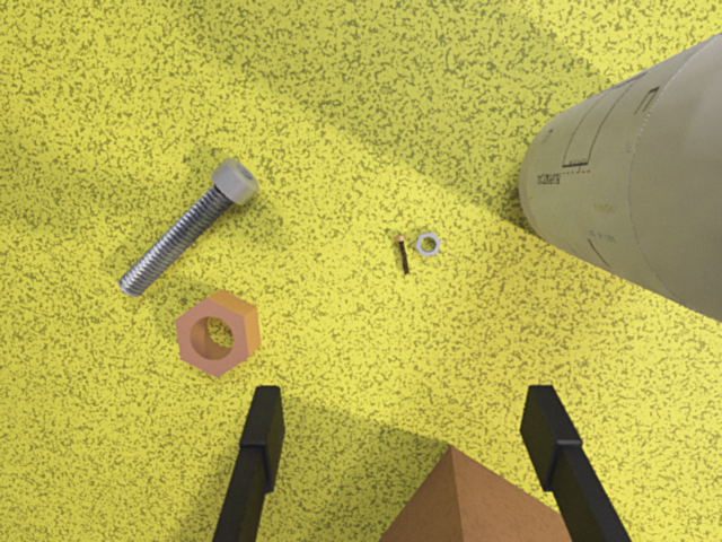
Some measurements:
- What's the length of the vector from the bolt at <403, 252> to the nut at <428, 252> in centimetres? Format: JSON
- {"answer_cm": 1.1}
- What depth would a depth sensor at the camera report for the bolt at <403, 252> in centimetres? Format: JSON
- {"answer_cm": 19.9}
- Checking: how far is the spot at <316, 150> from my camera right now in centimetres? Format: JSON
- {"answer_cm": 19.9}
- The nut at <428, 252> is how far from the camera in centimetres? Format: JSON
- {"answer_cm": 19.7}
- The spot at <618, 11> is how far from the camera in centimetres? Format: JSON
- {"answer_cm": 17.6}
